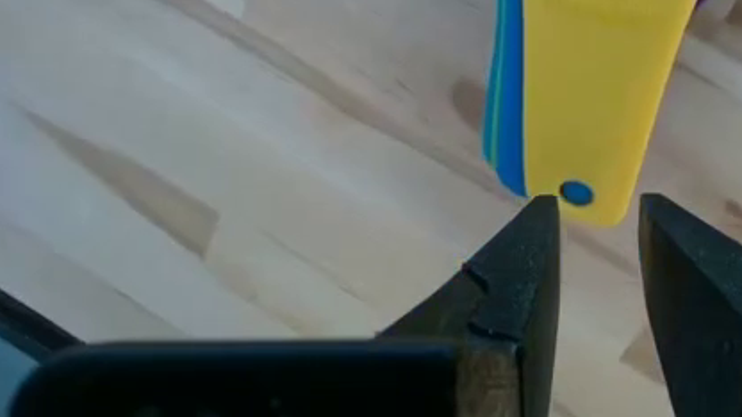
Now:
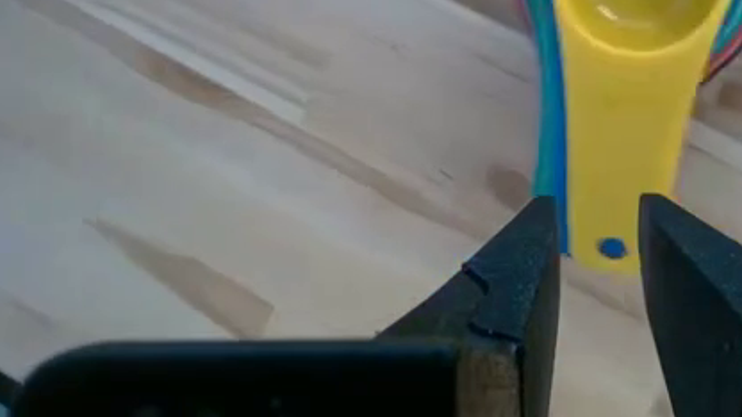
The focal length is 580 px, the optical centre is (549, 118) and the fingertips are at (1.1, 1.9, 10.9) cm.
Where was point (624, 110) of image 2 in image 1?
[598, 23]
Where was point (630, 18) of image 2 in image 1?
out of view
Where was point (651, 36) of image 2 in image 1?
out of view
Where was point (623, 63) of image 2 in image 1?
out of view
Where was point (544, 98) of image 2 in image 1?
[498, 1]
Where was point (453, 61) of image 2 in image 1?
out of view
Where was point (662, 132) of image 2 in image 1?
[647, 62]
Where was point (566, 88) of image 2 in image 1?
out of view
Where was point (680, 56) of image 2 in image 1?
out of view
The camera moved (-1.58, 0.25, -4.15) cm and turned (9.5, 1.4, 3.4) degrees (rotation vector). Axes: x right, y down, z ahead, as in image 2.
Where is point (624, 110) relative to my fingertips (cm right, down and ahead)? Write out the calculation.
In image 1: (598, 23)
Lens distortion: small
Without the rotation = (598, 23) rotated by (-9.5, -1.4, -3.4) degrees = (580, 118)
Parallax in x = 580 − 624 = -44 px
Pixels from centre = 580 − 549 = 31 px
Depth = (focal length × move right − pixels from centre × move ahead) / parallax = (580 × (-1.58) − 31 × (-4.15)) / (-44) = (-916.4 − (-128.65)) / (-44) = -787.75 / (-44) = 17.9 cm
Right of the camera = (x − centre x) × depth / focal length = (624 − 549) × 17.9 / 580 = 2.3 cm
Down from the camera = (y − centre y) × depth / focal length = (110 − 118) × 17.9 / 580 = -0.2 cm
From the fingertips = (right, down, depth) − fingertips = (2.3, -0.2, 17.9) − (1.1, 1.9, 10.9) = (1.2, -2.1, 7.0) cm
Would the fingertips close on that exact spot? no
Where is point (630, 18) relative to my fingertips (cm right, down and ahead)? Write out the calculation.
In image 1: out of view, so can't triangulate
Depth by eye ≈ 18.2 cm
Right of the camera = (x − centre x) × depth / focal length = (630 − 549) × 18.2 / 580 = 2.5 cm
Down from the camera = (y − centre y) × depth / focal length = (18 − 118) × 18.2 / 580 = -3.1 cm
From the fingertips = (right, down, depth) − fingertips = (2.5, -3.1, 18.2) − (1.1, 1.9, 10.9) = (1.4, -5.0, 7.3) cm
Would the fingertips close on that exact spot? no
